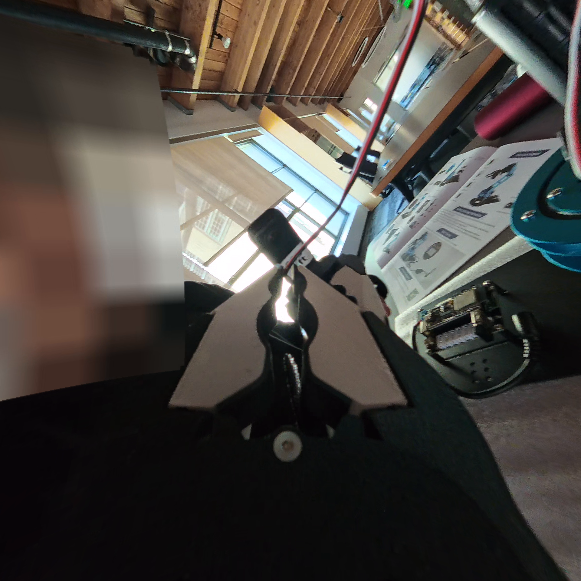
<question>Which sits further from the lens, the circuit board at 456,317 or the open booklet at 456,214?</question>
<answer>open booklet</answer>
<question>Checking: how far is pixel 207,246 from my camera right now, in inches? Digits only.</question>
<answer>89.8</answer>
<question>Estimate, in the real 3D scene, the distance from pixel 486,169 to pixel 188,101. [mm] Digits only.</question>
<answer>4126</answer>
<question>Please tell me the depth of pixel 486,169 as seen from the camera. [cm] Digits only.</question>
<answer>40.9</answer>
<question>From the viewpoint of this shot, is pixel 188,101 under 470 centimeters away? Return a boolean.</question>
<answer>true</answer>
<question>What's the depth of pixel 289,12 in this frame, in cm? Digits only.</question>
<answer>424.1</answer>
